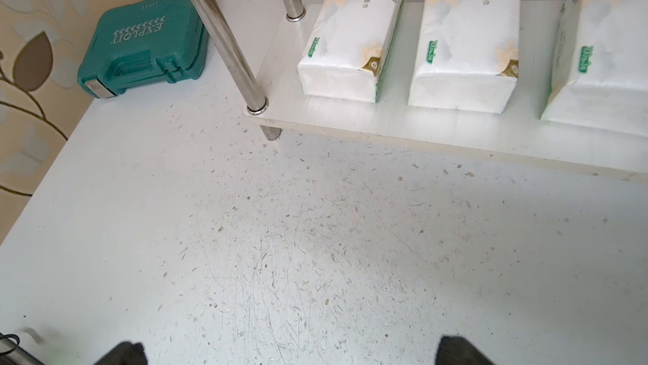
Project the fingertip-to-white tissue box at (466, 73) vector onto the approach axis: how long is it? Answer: roughly 23.5 centimetres
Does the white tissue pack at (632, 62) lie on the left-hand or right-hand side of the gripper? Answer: right
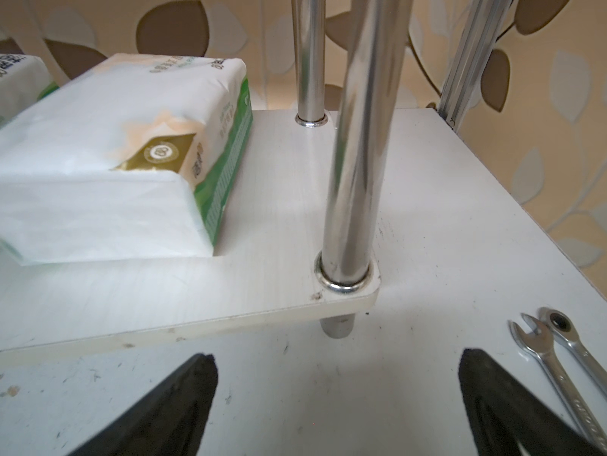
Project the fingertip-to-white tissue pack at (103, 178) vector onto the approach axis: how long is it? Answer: roughly 3.1 centimetres
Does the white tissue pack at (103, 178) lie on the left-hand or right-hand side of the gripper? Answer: left
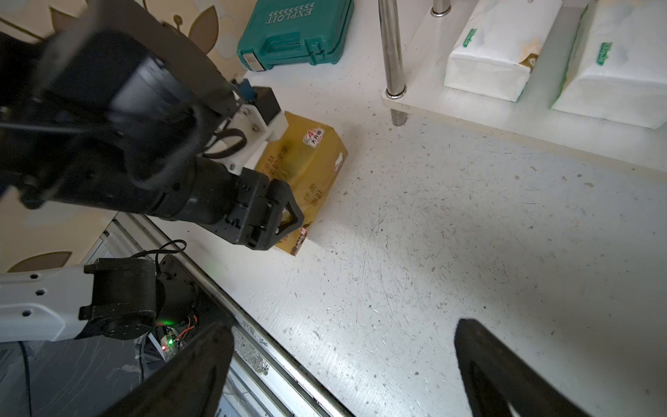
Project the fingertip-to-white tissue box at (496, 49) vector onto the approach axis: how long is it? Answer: roughly 24.5 centimetres
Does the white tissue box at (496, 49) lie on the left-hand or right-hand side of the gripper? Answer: right
